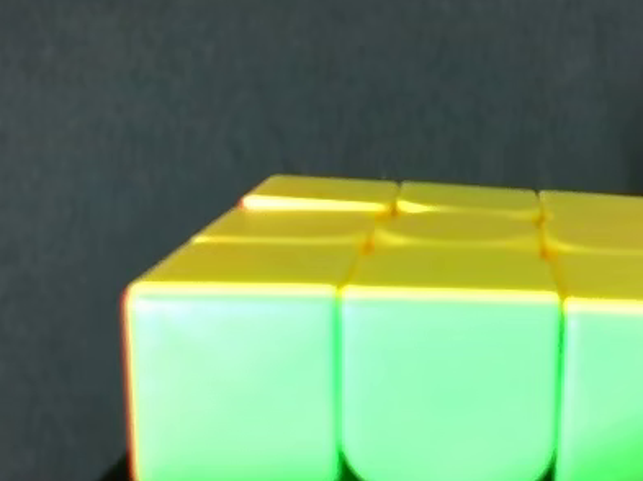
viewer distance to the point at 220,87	30.8 centimetres.
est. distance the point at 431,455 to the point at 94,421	26.2 centimetres.
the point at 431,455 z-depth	8.5 centimetres.
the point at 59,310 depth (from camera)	32.7 centimetres.
